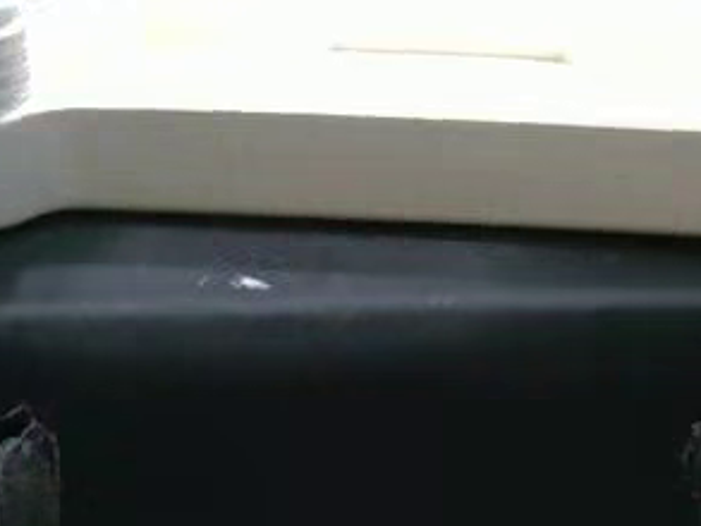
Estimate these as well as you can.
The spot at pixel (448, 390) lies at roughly 254 mm from the camera.
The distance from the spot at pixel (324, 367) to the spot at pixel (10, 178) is 105 mm.
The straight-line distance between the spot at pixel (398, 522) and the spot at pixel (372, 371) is 48 mm.
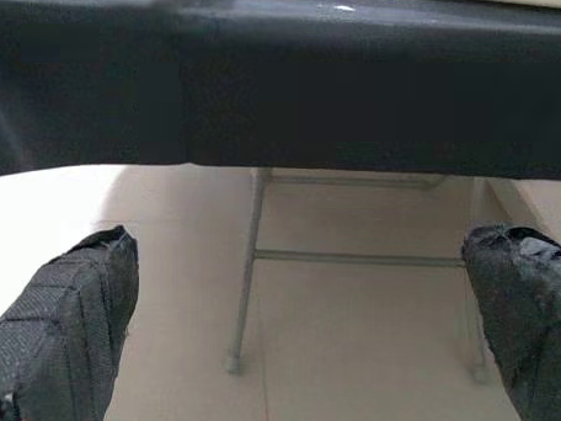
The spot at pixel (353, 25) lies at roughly 298 mm from the camera.
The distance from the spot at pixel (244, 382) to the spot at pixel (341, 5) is 782 mm.
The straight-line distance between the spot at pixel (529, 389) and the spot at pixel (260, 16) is 262 mm.
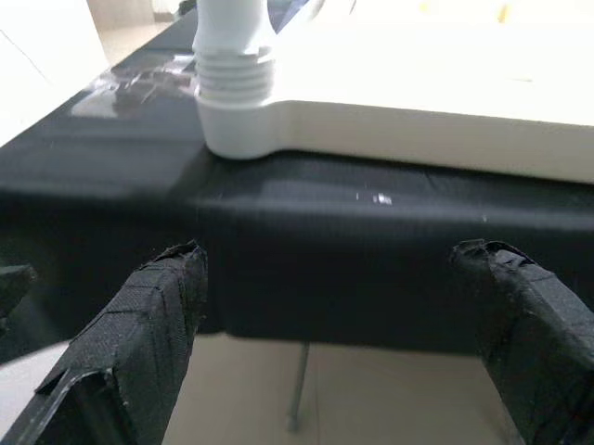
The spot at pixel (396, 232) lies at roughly 194 mm from the camera.
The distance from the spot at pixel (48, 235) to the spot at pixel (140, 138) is 83 mm.
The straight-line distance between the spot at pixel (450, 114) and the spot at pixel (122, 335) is 198 mm.
